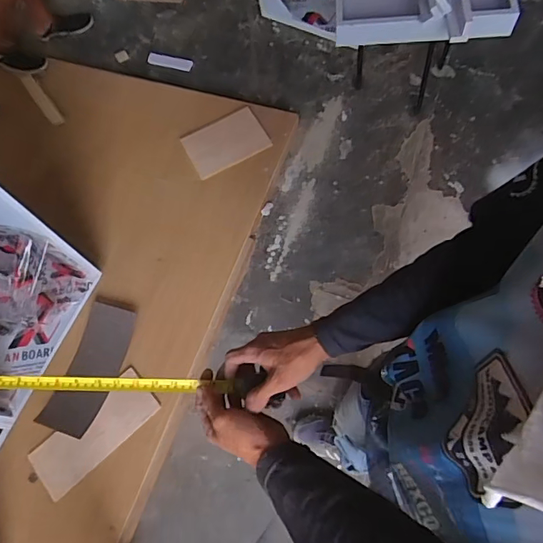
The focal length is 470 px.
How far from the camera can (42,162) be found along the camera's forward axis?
5.738ft

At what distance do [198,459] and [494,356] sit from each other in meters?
1.183

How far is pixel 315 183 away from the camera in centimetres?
167.9

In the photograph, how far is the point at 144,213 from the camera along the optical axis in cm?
168.6

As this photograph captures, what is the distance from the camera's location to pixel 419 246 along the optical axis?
1540 mm

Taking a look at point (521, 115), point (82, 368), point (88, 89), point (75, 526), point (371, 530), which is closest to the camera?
point (371, 530)

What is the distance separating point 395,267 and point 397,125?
0.546m

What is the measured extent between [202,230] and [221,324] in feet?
1.148

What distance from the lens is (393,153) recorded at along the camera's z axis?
1.667 m

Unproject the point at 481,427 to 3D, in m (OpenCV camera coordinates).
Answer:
(0.153, 0.114, 0.340)

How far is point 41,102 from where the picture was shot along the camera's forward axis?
6.071 ft

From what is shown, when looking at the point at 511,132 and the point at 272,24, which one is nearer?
the point at 511,132

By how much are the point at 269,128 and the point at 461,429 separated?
1.502m

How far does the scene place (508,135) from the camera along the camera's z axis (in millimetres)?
1582

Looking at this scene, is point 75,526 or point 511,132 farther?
point 511,132

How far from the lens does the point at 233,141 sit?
170.7cm

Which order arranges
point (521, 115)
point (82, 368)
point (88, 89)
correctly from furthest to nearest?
1. point (88, 89)
2. point (521, 115)
3. point (82, 368)

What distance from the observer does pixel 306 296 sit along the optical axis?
1.548 meters

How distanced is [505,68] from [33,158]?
1754 millimetres

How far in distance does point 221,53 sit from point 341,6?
58.9 centimetres

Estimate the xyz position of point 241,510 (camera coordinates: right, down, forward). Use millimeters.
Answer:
(-86, 679, 1324)

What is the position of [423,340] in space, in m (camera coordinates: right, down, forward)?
(0.160, 0.073, 0.491)
